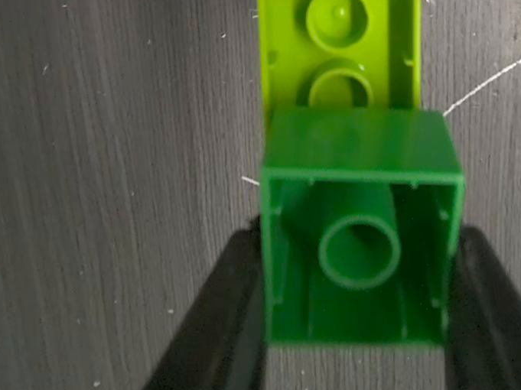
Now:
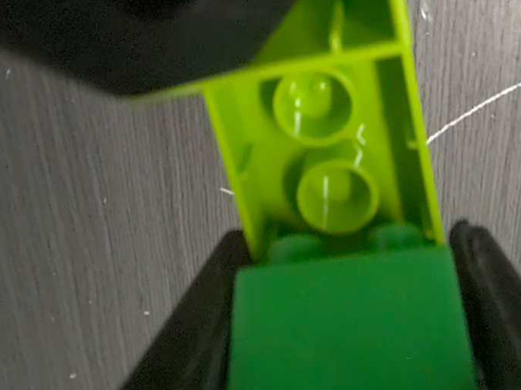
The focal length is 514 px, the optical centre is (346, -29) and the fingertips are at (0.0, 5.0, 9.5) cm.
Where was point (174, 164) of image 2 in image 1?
[198, 154]
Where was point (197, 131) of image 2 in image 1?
[219, 119]
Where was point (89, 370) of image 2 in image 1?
[112, 376]
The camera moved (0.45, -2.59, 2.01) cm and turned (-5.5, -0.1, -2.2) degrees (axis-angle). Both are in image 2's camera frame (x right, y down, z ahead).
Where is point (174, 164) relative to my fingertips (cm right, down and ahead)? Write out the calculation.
Same point in image 1: (198, 154)
Lens distortion: small
With the camera's turn undone = (198, 154) rotated by (5.5, 0.1, 2.2) degrees = (197, 94)
Parallax in y = 94 - 164 = -70 px
Pixels from centre = 94 - (-29) = 123 px
Depth = (focal length * move down - pixels from centre * move ahead) / parallax = (514 * (-2.59) - 123 * 2.01) / (-70) = (-1331.26 - 247.23) / (-70) = -1578.49 / (-70) = 22.5 cm
Right of the camera ≈ -7.6 cm
Down from the camera ≈ 8.0 cm
Offset = (right, down, depth) - fingertips = (-7.6, 8.0, 22.5) - (0.0, 5.0, 9.5) = (-7.6, 3.0, 13.0) cm
If I closed now, would that point be between the fingertips? no
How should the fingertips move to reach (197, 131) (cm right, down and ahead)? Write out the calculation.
Same point in image 1: (219, 119)
Lens distortion: small
With the camera's turn undone = (219, 119) rotated by (5.5, 0.1, 2.2) degrees = (218, 62)
Parallax in y = 62 - 131 = -69 px
Pixels from centre = 62 - (-29) = 91 px
Depth = (focal length * move down - pixels from centre * move ahead) / parallax = (514 * (-2.59) - 91 * 2.01) / (-69) = (-1331.26 - 182.91) / (-69) = -1514.17 / (-69) = 21.9 cm
Right of the camera ≈ -6.4 cm
Down from the camera ≈ 6.4 cm
Offset = (right, down, depth) - fingertips = (-6.4, 6.4, 21.9) - (0.0, 5.0, 9.5) = (-6.4, 1.4, 12.4) cm
If I closed now, would that point be between the fingertips? no
